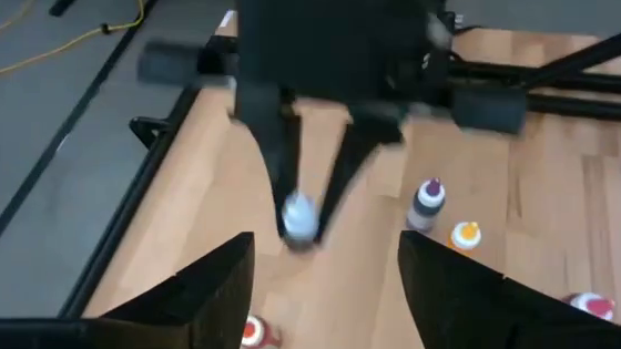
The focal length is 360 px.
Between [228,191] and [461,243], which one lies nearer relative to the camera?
[461,243]

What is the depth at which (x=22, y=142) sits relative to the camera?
1880 mm

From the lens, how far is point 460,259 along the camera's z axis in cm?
8.4

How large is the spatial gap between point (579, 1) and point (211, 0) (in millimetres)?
2036

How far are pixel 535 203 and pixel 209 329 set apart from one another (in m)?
0.529

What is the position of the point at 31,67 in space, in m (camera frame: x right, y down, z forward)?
(-1.760, -0.679, 2.201)

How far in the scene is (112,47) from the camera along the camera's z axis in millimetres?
2203

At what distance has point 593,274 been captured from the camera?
17.07 inches

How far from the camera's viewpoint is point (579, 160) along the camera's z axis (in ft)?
1.677

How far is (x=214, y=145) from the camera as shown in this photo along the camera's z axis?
59.3 cm

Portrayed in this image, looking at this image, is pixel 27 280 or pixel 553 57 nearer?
pixel 553 57

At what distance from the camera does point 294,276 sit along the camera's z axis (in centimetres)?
46.9

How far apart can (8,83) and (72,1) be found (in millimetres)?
791

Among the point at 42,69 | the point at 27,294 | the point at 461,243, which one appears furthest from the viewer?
the point at 42,69

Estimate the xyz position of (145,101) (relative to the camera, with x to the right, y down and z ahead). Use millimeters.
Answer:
(-897, -398, 1928)

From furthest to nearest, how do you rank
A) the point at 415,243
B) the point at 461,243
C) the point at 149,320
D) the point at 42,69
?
the point at 42,69, the point at 461,243, the point at 415,243, the point at 149,320

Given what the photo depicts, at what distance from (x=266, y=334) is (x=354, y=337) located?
11.8 centimetres

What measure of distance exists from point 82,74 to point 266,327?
7.571 feet

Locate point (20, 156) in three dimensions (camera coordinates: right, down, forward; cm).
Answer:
(-153.6, -9.4, 183.1)

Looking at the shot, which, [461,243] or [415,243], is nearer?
[415,243]

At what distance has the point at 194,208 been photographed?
1.760 ft

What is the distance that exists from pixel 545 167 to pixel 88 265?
2.166 ft

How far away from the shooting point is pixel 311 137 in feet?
1.903
